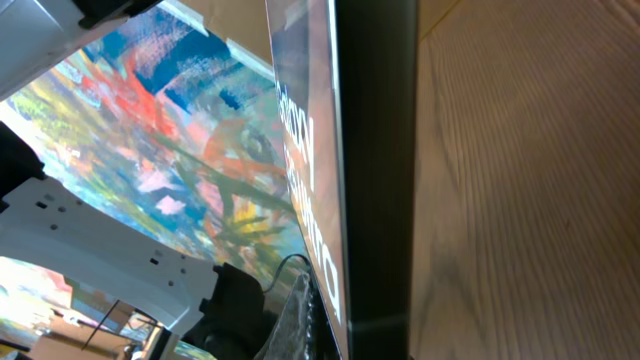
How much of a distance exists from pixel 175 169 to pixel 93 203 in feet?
1.852

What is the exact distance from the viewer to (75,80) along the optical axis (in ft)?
3.047

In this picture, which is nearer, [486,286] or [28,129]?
[486,286]

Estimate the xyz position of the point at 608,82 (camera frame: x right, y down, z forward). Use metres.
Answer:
(0.234, -0.077, 0.259)

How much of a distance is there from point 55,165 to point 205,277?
128.5 centimetres

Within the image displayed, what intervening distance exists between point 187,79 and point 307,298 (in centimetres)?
89.7

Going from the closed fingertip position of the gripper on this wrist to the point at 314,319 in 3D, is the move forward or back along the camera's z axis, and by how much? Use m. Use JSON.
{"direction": "back", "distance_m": 0.027}

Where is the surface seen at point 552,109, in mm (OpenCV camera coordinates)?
(214, -63, 292)

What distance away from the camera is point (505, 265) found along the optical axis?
25.7cm

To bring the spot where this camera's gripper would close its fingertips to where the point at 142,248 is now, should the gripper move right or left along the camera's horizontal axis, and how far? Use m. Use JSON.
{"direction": "left", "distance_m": 0.175}

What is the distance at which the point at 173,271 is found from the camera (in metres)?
0.332

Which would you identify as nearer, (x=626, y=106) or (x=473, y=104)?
(x=626, y=106)

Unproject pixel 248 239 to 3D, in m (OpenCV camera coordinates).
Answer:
(-0.291, 0.260, 1.380)

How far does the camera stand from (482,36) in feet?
1.505

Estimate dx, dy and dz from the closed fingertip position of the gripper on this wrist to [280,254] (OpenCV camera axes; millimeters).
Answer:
(-159, 298, 1325)

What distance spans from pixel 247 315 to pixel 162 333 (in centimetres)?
125.3

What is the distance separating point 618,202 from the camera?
0.690ft

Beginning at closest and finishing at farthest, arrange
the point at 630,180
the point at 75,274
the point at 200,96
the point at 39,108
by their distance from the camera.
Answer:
the point at 630,180 < the point at 75,274 < the point at 200,96 < the point at 39,108

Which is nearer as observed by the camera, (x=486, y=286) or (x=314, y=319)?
(x=314, y=319)

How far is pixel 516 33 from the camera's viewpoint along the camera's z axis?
0.393 m

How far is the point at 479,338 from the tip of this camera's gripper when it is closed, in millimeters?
213

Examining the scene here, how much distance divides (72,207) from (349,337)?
0.342m

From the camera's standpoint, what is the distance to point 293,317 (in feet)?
0.224

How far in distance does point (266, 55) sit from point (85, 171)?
0.965 m

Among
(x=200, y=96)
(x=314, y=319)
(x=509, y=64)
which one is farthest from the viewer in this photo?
(x=200, y=96)

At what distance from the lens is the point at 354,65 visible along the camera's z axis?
0.045 m

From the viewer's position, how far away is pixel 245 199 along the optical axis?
1.188 meters
